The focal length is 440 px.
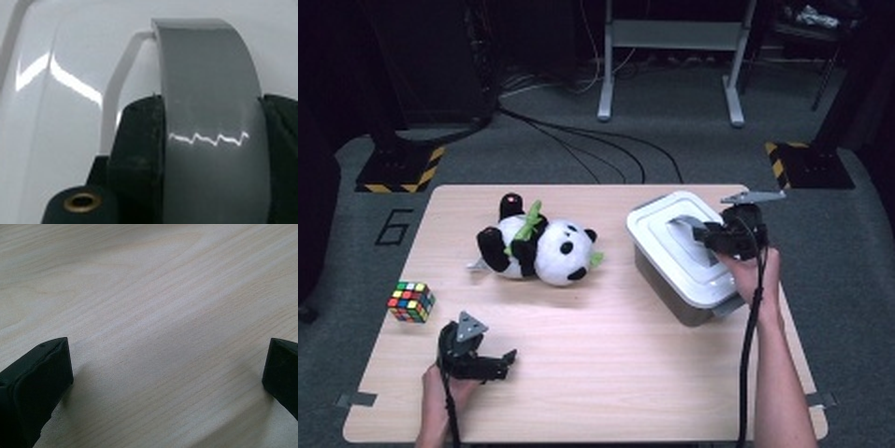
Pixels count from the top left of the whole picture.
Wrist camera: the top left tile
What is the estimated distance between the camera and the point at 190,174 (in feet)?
0.320

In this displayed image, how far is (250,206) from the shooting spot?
3.70 inches

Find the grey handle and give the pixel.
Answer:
(210, 104)

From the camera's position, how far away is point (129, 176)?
0.255ft

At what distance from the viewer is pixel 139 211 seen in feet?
0.257
